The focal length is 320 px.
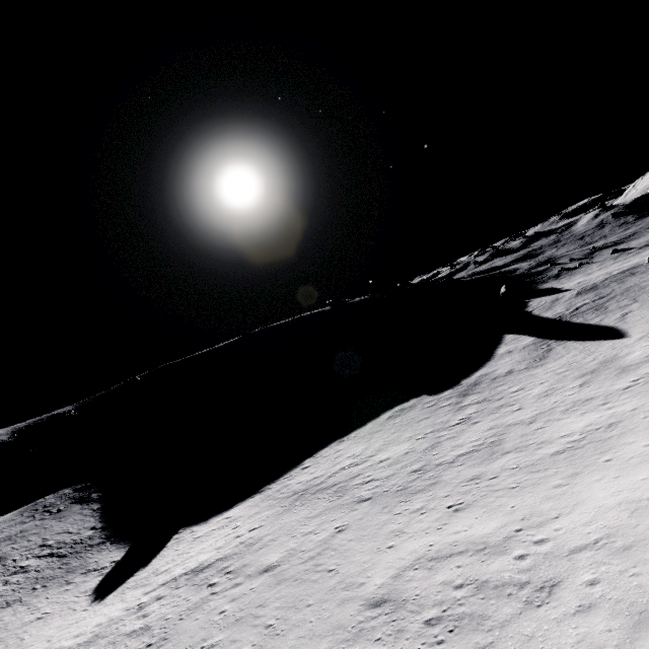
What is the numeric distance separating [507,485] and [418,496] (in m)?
4.70

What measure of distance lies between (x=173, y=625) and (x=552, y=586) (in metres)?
17.3

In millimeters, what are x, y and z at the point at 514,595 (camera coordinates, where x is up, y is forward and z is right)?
(-8065, 9648, 5653)

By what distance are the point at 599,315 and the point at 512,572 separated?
37.0 m

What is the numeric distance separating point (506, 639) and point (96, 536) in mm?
43400

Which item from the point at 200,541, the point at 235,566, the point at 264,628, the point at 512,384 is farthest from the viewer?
the point at 512,384

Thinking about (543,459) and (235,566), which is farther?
(235,566)

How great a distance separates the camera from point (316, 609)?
12.7m

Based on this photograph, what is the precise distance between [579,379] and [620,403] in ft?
22.5

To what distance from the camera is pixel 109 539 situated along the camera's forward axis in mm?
34844

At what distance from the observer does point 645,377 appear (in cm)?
2002

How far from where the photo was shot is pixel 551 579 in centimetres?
962

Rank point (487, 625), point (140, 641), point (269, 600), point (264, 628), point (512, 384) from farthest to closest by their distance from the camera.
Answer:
point (512, 384) > point (140, 641) > point (269, 600) > point (264, 628) > point (487, 625)

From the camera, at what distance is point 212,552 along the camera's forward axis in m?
24.0

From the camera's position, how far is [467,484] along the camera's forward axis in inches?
671

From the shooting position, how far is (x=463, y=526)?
45.1 feet

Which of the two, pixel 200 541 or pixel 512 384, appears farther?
pixel 512 384

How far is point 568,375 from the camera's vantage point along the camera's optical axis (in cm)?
2659

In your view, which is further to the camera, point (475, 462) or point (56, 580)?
point (56, 580)

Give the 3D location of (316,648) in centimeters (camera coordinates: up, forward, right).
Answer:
(-1090, 1092, -26)

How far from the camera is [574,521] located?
1137 centimetres

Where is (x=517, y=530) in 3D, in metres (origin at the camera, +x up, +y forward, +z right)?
(-7.75, 12.18, 7.25)

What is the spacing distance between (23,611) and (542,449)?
39.8m
